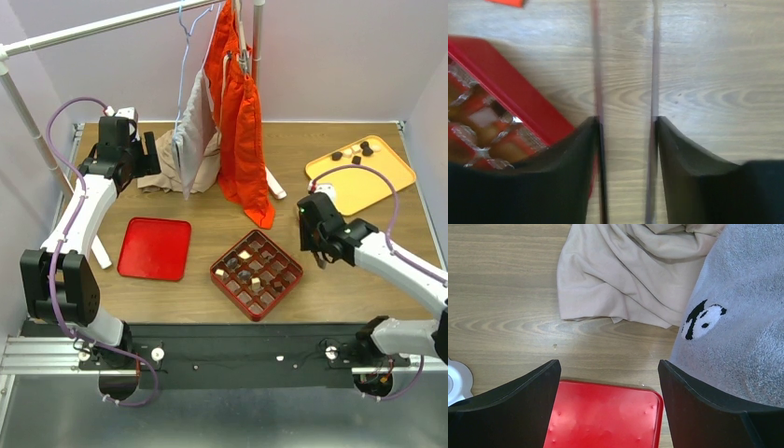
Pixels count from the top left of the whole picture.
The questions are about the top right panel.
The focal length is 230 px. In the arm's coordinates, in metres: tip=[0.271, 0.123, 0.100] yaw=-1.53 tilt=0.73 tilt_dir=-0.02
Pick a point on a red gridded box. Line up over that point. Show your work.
Red gridded box: at (512, 97)
Going straight down, the gripper lands at: (625, 99)
Gap right in the image ≈ -0.091 m
Gap up in the image ≈ 0.013 m
Image right, in the arm's axes = (cos(yaw), sin(yaw)) = (cos(-1.53), sin(-1.53)) = (0.041, -0.999)
Image up, in the arm's axes = (-sin(yaw), cos(yaw)) = (0.999, 0.041)
Move = gap right * image right + gap up * image up = -0.091 * (0.041, -0.999) + 0.013 * (0.999, 0.041) = (0.009, 0.091) m
New position = tip + move = (0.271, 0.123) + (0.009, 0.091) = (0.280, 0.214) m
Length of the move = sqrt(0.009^2 + 0.091^2) = 0.091 m
Lined up before the move (within 0.02 m)? 0.091 >= 0.02, so no
